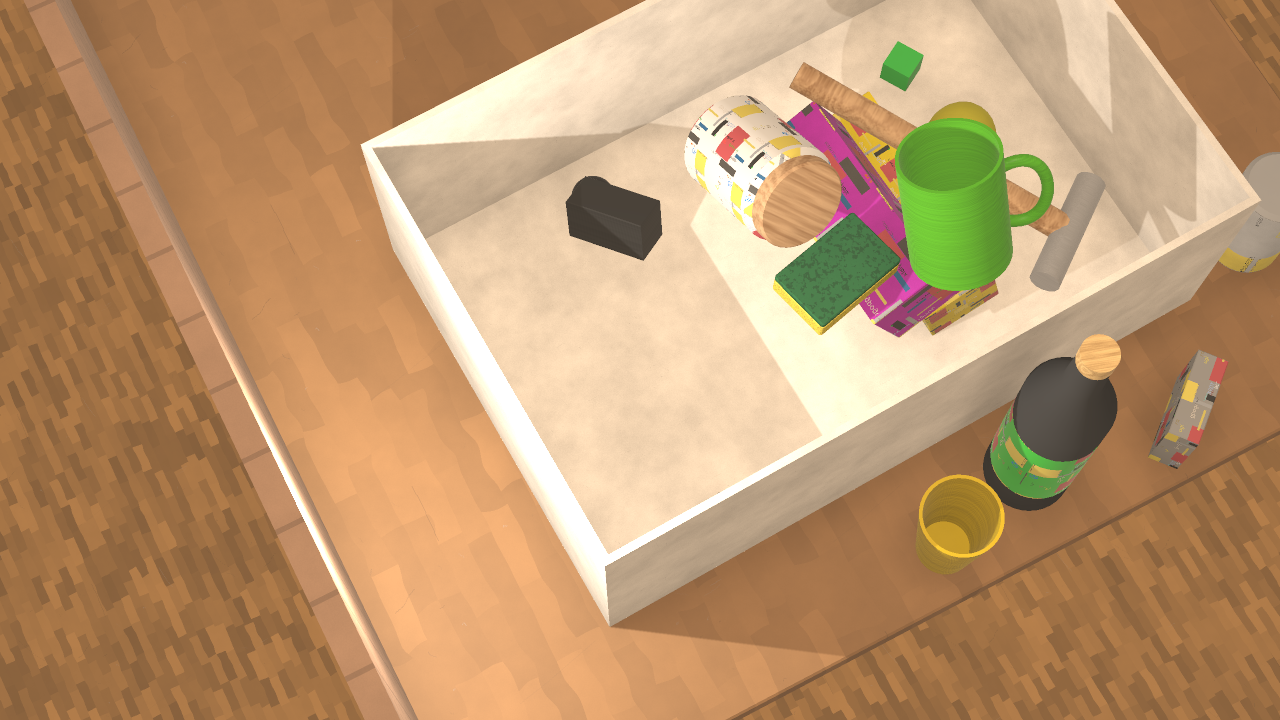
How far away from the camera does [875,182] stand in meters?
1.686

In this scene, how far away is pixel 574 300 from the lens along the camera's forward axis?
70.79 inches

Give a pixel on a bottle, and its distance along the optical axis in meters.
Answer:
(1054, 426), 1.548 meters

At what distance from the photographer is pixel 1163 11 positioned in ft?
6.225

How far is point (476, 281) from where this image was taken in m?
1.804

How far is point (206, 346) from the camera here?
1354 millimetres

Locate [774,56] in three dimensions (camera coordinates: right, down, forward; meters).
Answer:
(0.126, -0.284, 1.876)

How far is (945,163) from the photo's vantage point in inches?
63.39

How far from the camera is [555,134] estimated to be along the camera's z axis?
177.1cm

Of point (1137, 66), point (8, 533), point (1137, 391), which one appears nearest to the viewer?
point (1137, 66)

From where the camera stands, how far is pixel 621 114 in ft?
5.931

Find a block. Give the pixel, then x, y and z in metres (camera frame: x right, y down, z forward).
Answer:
[614, 218], at (-0.022, -0.122, 1.726)

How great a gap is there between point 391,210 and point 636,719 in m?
0.471

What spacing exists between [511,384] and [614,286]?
0.427 ft

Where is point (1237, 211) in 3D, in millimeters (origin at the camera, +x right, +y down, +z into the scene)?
(475, -118, 1590)

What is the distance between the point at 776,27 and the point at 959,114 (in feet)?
0.605

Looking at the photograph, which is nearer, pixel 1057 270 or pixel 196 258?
pixel 1057 270

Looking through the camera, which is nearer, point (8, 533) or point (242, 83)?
point (242, 83)

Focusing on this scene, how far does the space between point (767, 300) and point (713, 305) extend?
0.160ft
